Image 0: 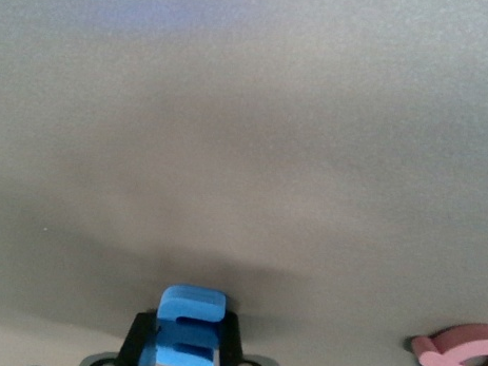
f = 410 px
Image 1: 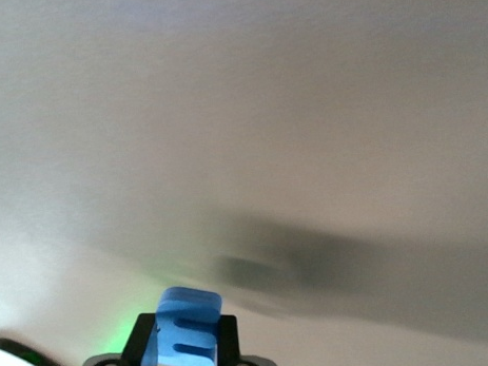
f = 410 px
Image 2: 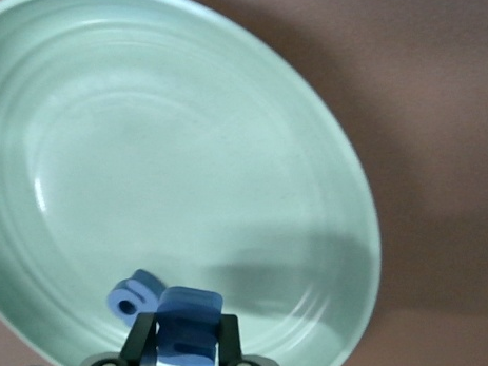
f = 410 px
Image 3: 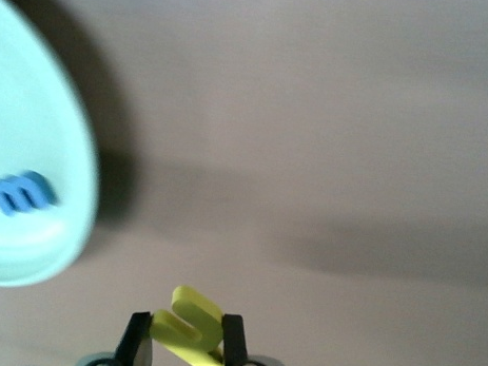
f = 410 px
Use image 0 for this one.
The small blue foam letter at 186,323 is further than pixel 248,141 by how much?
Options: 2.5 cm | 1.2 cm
2.5 cm
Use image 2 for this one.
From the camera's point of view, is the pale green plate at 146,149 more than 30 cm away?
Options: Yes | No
No
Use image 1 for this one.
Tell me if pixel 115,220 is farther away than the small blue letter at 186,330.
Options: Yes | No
Yes
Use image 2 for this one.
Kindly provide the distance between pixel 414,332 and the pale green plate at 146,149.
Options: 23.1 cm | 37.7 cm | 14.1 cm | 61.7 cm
14.1 cm
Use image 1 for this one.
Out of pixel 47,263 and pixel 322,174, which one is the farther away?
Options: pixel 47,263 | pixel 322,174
pixel 47,263
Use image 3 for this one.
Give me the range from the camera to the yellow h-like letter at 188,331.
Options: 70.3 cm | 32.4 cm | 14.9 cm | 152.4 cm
14.9 cm
